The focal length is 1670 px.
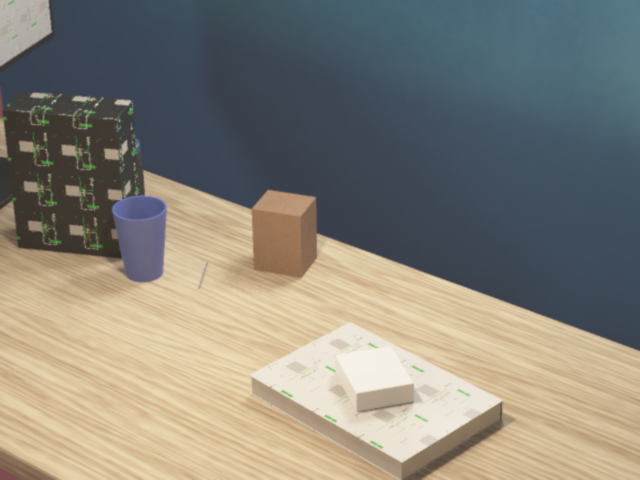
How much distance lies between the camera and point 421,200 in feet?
8.648

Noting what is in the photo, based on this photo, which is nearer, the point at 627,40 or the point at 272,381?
the point at 272,381

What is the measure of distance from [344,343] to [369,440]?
0.205 m

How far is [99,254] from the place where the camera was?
2291mm

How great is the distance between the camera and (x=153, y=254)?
2.209m

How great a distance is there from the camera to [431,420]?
1888 mm

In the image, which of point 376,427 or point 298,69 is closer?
point 376,427

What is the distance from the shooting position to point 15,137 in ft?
7.328

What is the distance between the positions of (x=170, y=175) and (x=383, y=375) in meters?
1.160

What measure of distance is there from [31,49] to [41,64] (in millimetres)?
542

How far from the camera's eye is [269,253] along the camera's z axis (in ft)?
7.323

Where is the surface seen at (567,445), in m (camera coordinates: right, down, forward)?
(0.279, 0.232, 1.887)

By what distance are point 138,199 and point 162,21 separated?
0.700 meters

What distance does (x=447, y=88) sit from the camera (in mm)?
2515

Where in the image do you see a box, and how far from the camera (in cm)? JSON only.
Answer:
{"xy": [69, 170], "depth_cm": 223.8}

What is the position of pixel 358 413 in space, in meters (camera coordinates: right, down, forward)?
(0.044, 0.197, 1.902)

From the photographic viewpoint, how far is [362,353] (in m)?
1.966

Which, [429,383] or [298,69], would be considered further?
[298,69]
